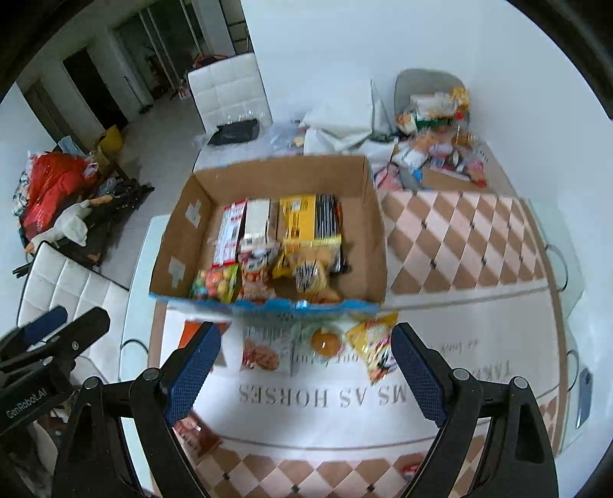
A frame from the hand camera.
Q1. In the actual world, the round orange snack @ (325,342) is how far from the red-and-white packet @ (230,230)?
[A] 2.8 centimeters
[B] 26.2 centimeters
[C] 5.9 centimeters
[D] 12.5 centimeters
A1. [B] 26.2 centimeters

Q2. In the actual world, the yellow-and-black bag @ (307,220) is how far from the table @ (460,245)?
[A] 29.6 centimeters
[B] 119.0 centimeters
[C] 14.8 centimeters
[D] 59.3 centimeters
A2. [A] 29.6 centimeters

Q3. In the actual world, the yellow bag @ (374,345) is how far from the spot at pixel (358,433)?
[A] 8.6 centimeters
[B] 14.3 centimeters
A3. [B] 14.3 centimeters

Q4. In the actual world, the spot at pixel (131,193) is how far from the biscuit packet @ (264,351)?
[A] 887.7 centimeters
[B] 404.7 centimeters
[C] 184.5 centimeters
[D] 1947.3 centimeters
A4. [C] 184.5 centimeters

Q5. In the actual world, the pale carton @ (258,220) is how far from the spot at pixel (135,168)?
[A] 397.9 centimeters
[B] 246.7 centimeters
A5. [B] 246.7 centimeters

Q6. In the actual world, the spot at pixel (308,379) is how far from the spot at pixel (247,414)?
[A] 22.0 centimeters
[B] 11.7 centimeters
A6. [B] 11.7 centimeters

